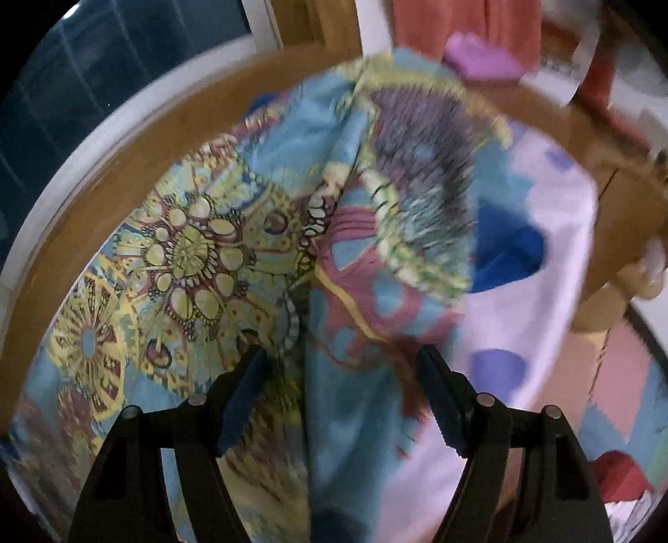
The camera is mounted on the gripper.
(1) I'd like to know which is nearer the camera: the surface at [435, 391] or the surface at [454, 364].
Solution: the surface at [435, 391]
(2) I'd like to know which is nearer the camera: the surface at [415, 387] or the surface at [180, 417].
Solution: the surface at [180, 417]
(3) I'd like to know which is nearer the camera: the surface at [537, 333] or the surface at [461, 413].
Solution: the surface at [461, 413]
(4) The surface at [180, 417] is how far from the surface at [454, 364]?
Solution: 11.7 cm
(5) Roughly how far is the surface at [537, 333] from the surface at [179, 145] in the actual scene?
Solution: 42.6 cm
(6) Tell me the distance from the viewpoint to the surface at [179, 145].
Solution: 27.1 cm
